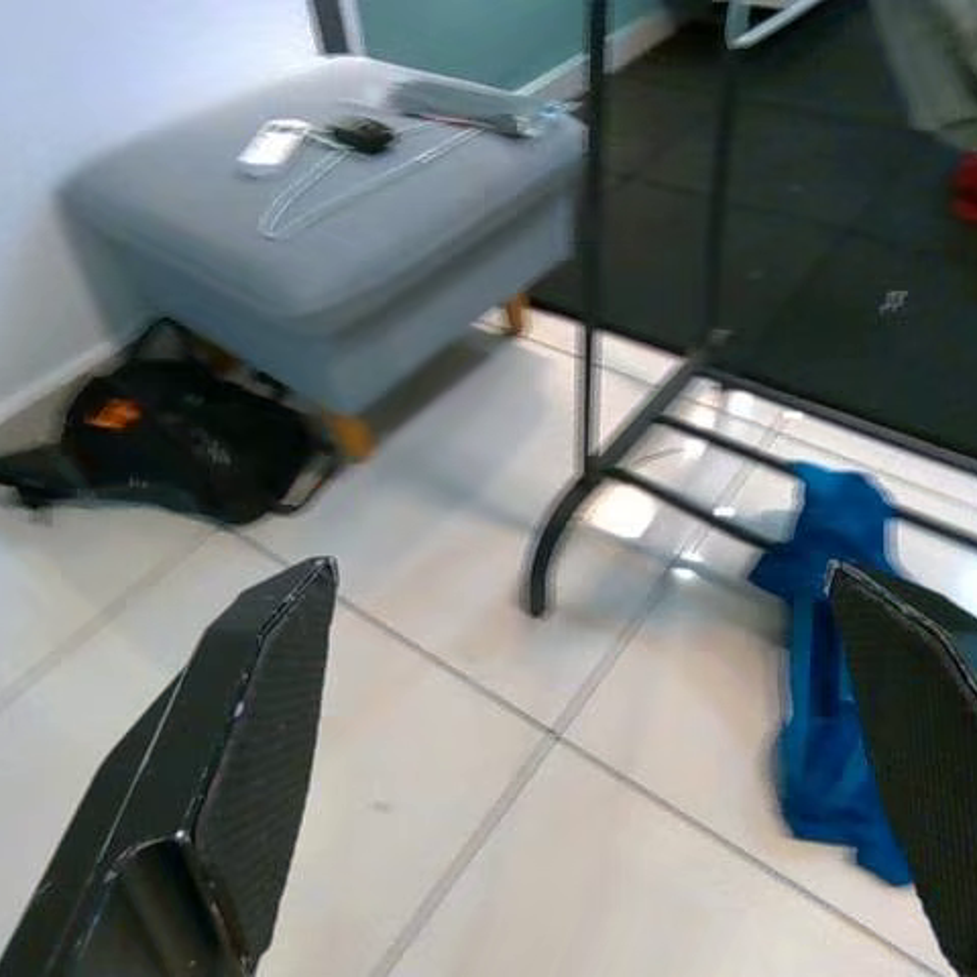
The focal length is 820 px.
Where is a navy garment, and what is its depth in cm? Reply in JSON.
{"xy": [831, 805], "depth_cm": 78.1}
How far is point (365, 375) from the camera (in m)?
1.02
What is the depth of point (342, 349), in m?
0.96
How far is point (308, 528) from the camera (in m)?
1.11
